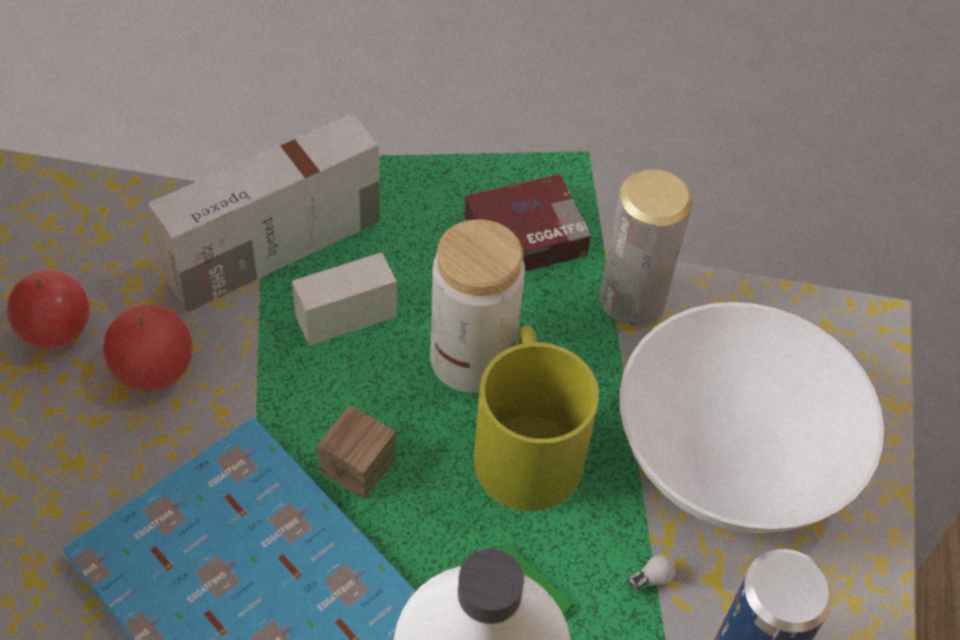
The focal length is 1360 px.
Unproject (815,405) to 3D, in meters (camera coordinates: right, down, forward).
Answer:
(0.251, 0.064, 1.016)

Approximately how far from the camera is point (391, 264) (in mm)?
1103

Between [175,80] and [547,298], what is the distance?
1.326m

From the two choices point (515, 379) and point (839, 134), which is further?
point (839, 134)

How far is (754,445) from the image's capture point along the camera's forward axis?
101.6 centimetres

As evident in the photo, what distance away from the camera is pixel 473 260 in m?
0.934

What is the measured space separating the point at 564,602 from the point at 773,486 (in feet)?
0.604

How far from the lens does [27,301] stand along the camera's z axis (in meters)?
1.000

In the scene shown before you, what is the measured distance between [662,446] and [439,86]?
135.5cm

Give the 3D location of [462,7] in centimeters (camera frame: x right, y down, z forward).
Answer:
(-3.1, -54.5, 236.8)

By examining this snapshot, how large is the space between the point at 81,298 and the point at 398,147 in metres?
1.193

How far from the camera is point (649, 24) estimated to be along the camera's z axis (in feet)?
7.762

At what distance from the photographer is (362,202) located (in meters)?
1.094

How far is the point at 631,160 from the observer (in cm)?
217.9

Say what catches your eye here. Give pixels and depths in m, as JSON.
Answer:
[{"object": "bulb", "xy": [653, 573], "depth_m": 0.937}, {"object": "can", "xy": [645, 246], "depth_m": 0.992}]

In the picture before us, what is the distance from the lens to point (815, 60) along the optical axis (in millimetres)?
2333

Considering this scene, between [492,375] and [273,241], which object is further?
[273,241]
